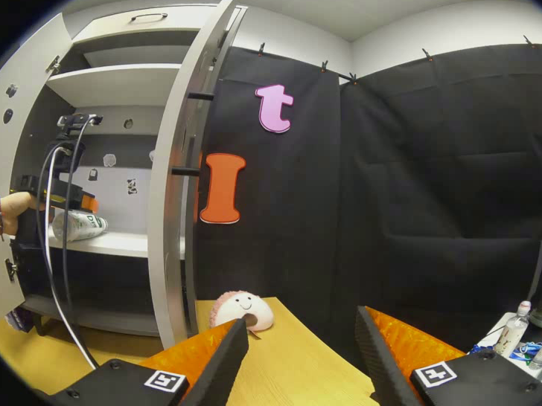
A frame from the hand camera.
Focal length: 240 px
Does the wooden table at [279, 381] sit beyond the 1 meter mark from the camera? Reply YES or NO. NO
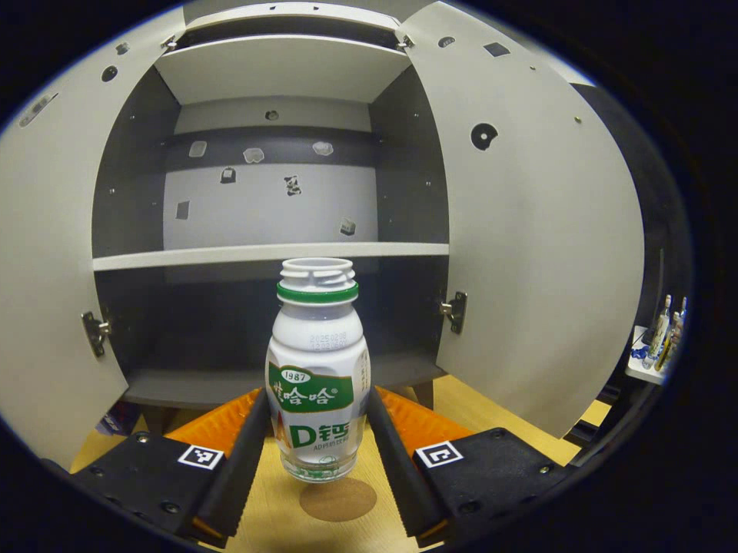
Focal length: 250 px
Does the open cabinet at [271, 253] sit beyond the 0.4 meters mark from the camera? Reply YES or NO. NO
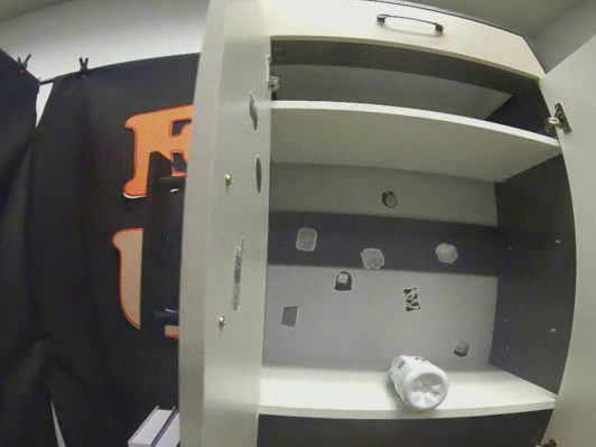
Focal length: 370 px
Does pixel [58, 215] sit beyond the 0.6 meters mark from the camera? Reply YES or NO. YES
